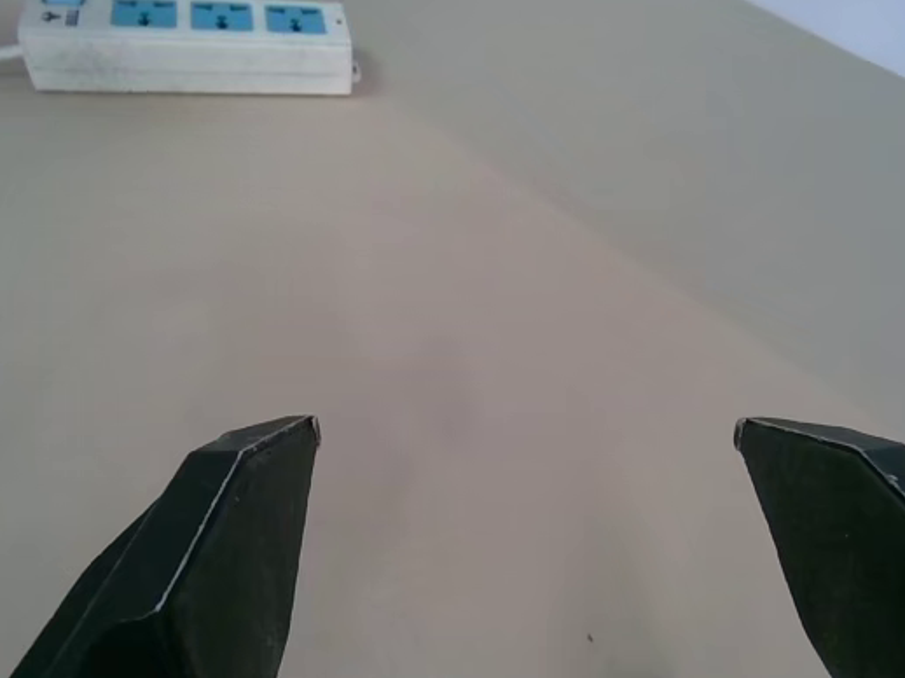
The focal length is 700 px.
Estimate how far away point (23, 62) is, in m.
0.39
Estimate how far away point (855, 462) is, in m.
0.07
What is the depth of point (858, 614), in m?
0.08
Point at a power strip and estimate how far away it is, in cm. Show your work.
Position in the image: (119, 42)
Edge pixels: (18, 38), (349, 46)
Span in pixels = sqrt((349 - 18)^2 + (46 - 38)^2) = 331 px
Physical span ≈ 16.9 cm
Distance = focal length * physical span / span in pixels = 700 * 16.9 / 331 = 35.7 cm
